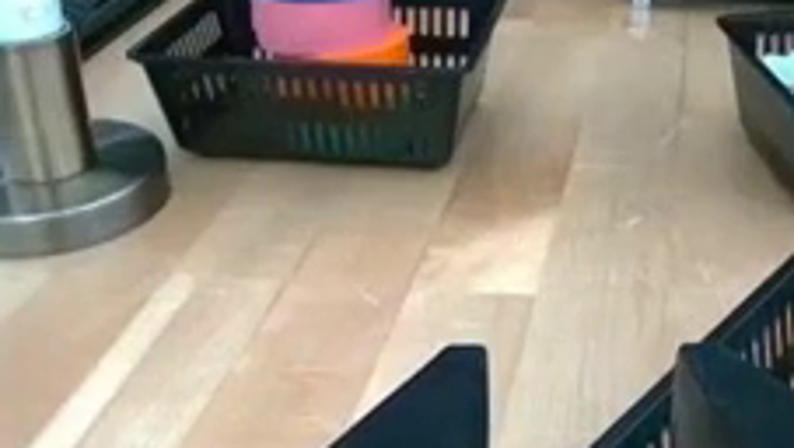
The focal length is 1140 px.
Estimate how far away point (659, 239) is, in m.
0.452
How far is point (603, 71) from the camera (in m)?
0.616
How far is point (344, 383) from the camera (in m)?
0.373
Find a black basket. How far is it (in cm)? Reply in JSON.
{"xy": [257, 110], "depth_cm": 50.7}
